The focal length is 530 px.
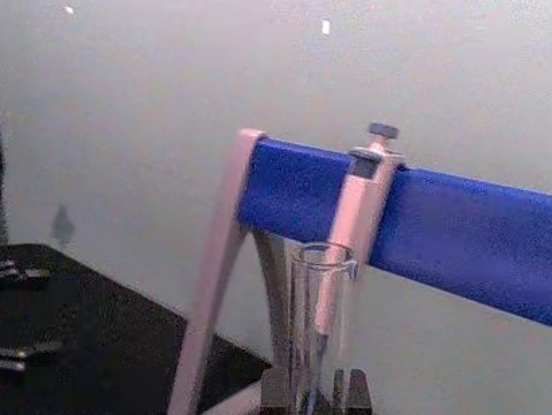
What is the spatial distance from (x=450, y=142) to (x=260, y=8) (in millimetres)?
235

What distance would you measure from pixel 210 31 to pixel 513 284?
16.60 inches

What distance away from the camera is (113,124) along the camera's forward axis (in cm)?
71.8

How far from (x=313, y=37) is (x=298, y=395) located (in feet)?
1.358

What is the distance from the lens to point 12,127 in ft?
2.960

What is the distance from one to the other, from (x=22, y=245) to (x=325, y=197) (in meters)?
0.694

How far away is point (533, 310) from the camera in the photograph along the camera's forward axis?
27.9 cm

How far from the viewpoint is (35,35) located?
0.805 metres

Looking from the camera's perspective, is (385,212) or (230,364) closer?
(385,212)

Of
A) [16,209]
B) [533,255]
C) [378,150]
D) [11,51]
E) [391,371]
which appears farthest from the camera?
[16,209]

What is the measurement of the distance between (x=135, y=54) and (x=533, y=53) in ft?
1.532

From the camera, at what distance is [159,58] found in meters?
0.637

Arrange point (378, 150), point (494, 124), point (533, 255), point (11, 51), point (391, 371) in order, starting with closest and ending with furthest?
1. point (533, 255)
2. point (378, 150)
3. point (494, 124)
4. point (391, 371)
5. point (11, 51)

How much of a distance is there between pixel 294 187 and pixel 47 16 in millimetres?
579

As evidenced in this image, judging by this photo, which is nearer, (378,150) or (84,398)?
(378,150)

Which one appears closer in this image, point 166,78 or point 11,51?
point 166,78

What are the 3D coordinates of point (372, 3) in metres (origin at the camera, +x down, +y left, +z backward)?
(-0.173, -0.082, -0.448)

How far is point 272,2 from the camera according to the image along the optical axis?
51.5 centimetres

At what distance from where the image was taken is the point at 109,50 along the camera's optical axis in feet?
2.282

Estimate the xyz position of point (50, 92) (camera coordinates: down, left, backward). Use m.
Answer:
(-0.173, 0.339, -0.806)

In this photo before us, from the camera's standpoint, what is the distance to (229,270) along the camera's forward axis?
0.419 meters

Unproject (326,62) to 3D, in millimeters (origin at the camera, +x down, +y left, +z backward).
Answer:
(-133, -46, -487)

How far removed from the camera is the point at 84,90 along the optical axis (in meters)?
0.748
